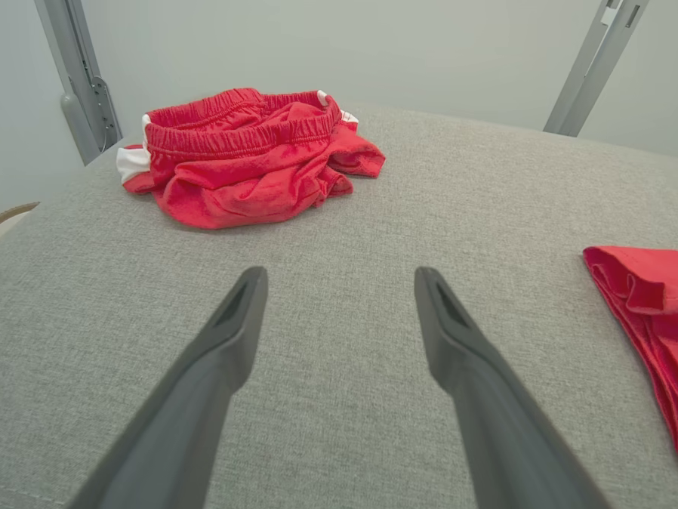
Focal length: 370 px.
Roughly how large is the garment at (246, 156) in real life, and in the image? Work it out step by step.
True size ≈ 19.9 cm
Endpoints: (119, 171), (368, 142)
Size in the image = sqrt((368 - 119)^2 + (171 - 142)^2) = 251 px
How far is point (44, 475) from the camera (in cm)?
16.7
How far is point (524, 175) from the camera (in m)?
0.349
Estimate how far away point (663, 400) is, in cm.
19.5
